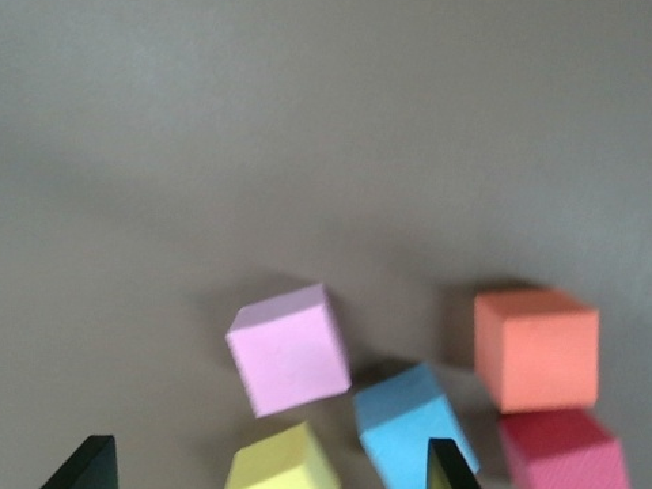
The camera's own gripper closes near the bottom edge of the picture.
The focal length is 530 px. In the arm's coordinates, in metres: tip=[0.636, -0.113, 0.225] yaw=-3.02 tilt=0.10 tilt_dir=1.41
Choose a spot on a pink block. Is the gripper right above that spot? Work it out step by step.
Pink block: pixel (283, 337)
Spot straight below the gripper: (295, 319)
Gap right in the picture ≈ -0.008 m
Gap up in the picture ≈ -0.011 m
Picture right, in the arm's axes = (cos(yaw), sin(yaw)) = (cos(-3.02), sin(-3.02)) = (-0.993, -0.121)
Picture up, in the arm's axes = (-sin(yaw), cos(yaw)) = (0.121, -0.993)
Move = gap right × picture right + gap up × picture up = -0.008 × (-0.993, -0.121) + (-0.011) × (0.121, -0.993) = (0.007, 0.012) m
Target = tip + move = (0.636, -0.113) + (0.007, 0.012) = (0.643, -0.101) m
Length of the move = √(0.007² + 0.012²) = 0.014 m
Lined up (within 0.02 m)? 0.014 < 0.02, so yes
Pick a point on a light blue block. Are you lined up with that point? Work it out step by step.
Light blue block: pixel (404, 412)
Spot straight below the gripper: (295, 319)
Gap right in the picture ≈ 0.070 m
Gap up in the picture ≈ -0.065 m
Picture right, in the arm's axes = (cos(yaw), sin(yaw)) = (cos(-3.02), sin(-3.02)) = (-0.993, -0.121)
Picture up, in the arm's axes = (-sin(yaw), cos(yaw)) = (0.121, -0.993)
Move = gap right × picture right + gap up × picture up = 0.070 × (-0.993, -0.121) + (-0.065) × (0.121, -0.993) = (-0.077, 0.056) m
Target = tip + move = (0.636, -0.113) + (-0.077, 0.056) = (0.559, -0.057) m
Length of the move = √((-0.077)² + 0.056²) = 0.095 m
Lined up (within 0.02 m)? 0.095 ≥ 0.02, so no
